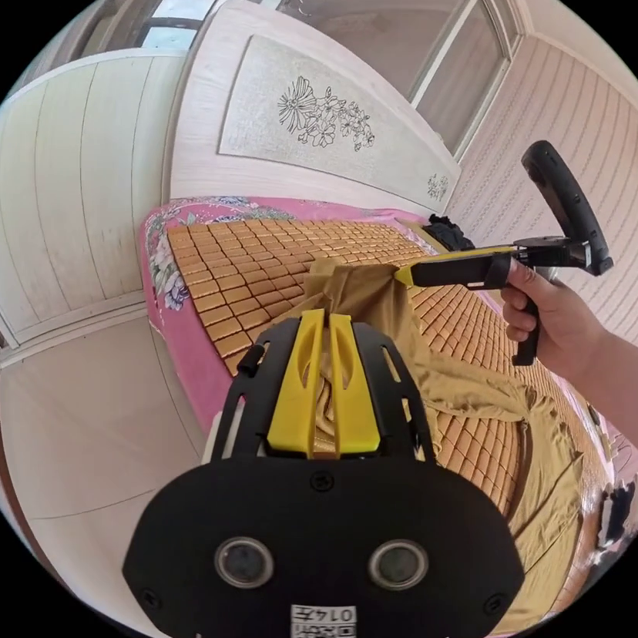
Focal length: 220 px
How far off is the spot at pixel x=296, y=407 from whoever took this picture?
7.2 centimeters
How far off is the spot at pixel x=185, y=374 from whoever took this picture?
24.8 centimeters
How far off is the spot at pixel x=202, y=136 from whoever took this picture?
37.5 centimeters
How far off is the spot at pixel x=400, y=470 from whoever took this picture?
4.7 centimeters
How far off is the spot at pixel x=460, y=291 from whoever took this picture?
64.7 centimeters
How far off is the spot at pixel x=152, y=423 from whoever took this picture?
56.1 centimeters
